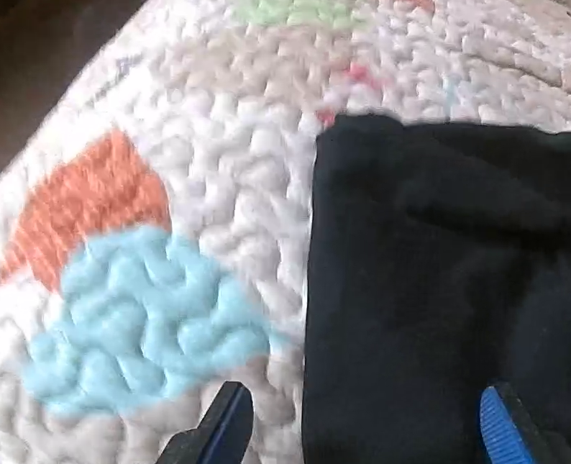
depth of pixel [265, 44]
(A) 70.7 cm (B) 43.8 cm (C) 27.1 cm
(C)
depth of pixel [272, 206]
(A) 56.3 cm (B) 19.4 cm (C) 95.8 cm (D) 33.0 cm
(B)
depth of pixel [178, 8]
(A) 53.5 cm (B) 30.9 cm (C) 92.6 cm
(B)
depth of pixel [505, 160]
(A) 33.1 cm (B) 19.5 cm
(B)
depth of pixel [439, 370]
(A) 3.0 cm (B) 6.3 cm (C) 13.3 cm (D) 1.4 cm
(C)
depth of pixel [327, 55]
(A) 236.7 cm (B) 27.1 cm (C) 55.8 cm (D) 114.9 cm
(B)
